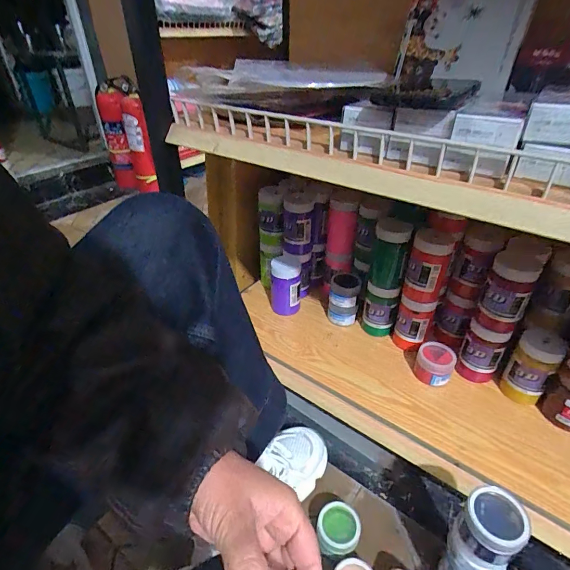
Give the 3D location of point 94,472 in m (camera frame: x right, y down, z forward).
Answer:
(-0.128, 0.126, 0.254)

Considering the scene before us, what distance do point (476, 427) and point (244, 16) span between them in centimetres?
206.2

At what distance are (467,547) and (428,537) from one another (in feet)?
0.602

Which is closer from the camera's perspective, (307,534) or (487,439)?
(307,534)

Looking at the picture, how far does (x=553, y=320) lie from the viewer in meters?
0.559

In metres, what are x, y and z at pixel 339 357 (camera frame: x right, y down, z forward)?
(0.102, 0.134, 0.701)

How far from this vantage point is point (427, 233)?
623 millimetres

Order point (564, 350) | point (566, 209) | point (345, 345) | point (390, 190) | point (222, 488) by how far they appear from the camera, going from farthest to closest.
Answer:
point (345, 345), point (564, 350), point (390, 190), point (566, 209), point (222, 488)

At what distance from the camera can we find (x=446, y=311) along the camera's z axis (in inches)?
26.60

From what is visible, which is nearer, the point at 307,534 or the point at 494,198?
the point at 307,534

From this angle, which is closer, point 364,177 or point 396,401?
point 364,177

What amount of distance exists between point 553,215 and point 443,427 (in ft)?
1.269

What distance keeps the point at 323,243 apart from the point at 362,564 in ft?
1.817

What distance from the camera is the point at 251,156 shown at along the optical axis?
48.0 centimetres

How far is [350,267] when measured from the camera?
78.2cm

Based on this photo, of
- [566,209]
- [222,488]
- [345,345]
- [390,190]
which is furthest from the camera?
[345,345]

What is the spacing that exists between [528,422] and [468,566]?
247 millimetres

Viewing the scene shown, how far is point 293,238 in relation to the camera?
2.583 feet

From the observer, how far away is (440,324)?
2.299ft

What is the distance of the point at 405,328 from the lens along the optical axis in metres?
0.689

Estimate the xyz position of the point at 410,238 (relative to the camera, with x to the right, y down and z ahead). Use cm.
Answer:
(20.9, -7.7, 62.6)

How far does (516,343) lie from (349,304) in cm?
28.6

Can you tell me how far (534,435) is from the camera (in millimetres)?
557
